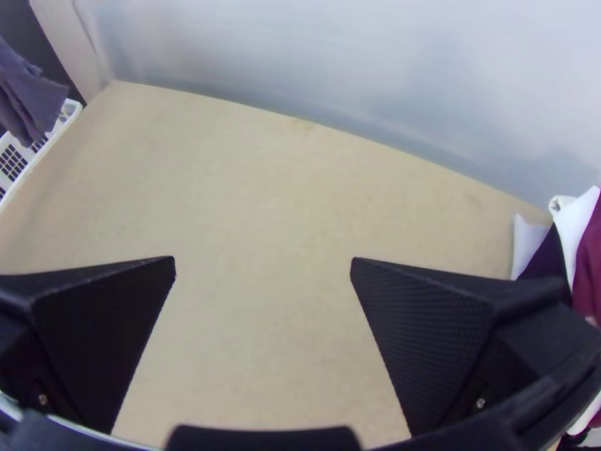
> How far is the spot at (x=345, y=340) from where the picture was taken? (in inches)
About 12.1 in from the camera.
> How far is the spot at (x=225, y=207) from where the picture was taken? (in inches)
About 15.5 in from the camera.
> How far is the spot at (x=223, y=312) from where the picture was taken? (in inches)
About 12.8 in from the camera.
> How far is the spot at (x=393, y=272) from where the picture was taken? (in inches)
About 3.3 in from the camera.
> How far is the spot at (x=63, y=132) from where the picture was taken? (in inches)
About 20.5 in from the camera.
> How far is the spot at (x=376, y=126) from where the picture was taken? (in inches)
About 21.8 in from the camera.
